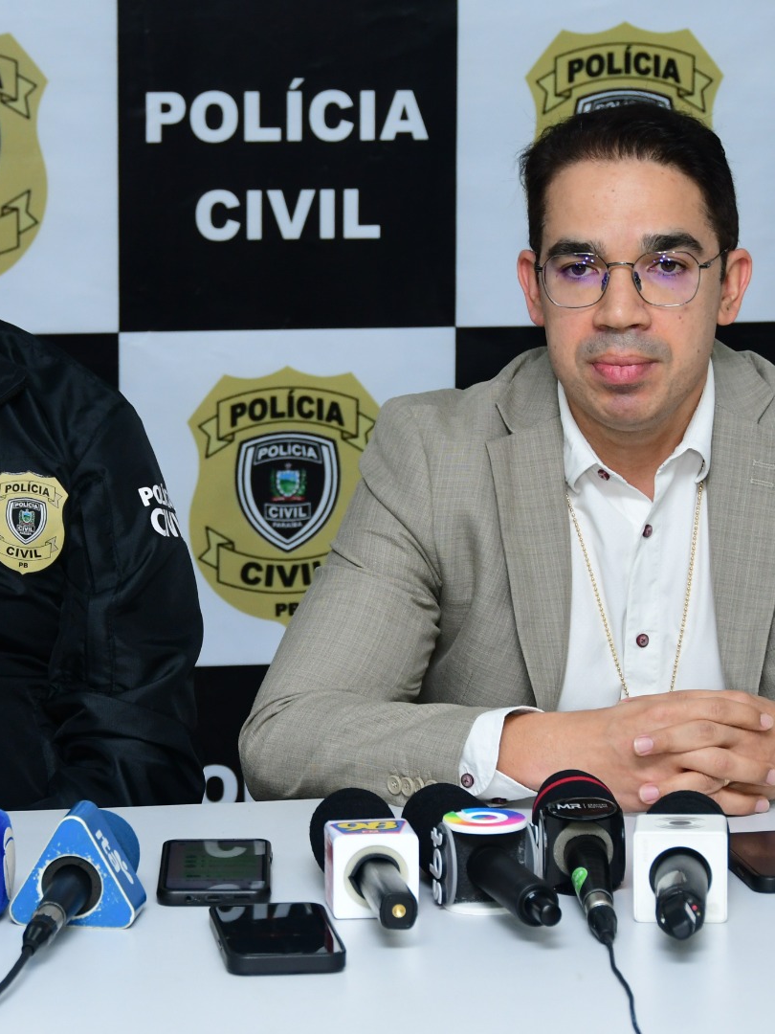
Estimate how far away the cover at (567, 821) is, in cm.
282.6
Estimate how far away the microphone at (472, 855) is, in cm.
275.6
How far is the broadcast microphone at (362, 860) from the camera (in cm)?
275.7
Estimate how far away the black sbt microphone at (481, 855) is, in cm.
275.6
